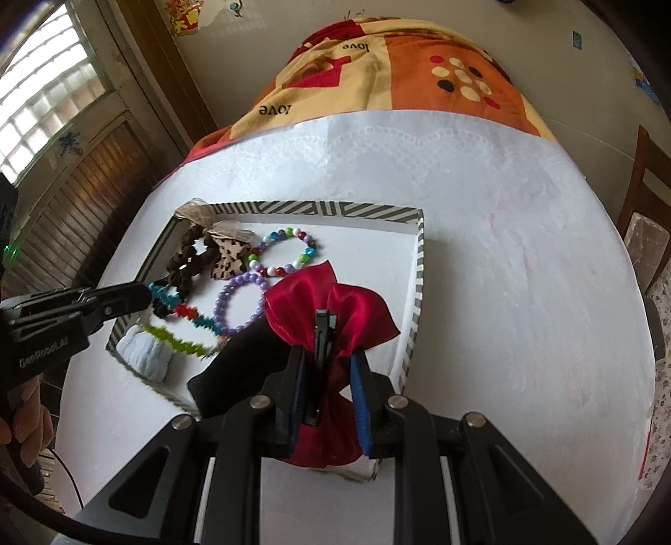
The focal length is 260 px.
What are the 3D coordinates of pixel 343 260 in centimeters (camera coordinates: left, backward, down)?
(-1.9, -25.2, -2.5)

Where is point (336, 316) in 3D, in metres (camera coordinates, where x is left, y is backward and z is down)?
(-0.006, -0.119, 0.014)

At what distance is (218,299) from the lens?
25.8 cm

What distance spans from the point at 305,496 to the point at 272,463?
0.04 meters

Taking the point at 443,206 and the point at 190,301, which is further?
the point at 190,301

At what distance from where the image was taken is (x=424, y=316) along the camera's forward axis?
0.684ft

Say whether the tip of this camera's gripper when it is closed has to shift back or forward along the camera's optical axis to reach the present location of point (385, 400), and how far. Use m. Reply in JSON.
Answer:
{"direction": "back", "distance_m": 0.051}

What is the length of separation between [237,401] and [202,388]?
0.03 m

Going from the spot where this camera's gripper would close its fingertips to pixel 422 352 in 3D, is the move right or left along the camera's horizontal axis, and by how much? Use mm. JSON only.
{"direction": "right", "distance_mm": 79}

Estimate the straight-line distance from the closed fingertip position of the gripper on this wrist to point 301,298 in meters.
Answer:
0.03

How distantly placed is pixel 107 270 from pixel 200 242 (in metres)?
0.27

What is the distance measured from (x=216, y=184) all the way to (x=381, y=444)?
0.39 metres

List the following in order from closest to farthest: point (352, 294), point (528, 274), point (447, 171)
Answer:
point (352, 294) → point (528, 274) → point (447, 171)

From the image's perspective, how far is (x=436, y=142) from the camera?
25.2 cm

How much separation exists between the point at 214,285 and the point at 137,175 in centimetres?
51.0

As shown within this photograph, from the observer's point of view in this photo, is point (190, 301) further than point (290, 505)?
Yes

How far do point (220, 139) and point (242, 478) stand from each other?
1.519 ft

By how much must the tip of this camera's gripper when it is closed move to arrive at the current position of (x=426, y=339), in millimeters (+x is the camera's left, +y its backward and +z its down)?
(-84, -69, 7)

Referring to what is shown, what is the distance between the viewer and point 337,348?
0.12m

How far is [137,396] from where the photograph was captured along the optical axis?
228 millimetres

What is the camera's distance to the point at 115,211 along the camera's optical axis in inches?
18.02

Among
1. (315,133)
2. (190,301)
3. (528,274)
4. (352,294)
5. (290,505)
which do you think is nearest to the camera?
(352,294)

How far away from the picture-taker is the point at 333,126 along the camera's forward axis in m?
0.29

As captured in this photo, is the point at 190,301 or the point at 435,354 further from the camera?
the point at 190,301

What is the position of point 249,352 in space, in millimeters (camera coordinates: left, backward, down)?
(59, -195, 53)

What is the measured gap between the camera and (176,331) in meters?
0.26

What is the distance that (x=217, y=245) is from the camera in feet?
0.94
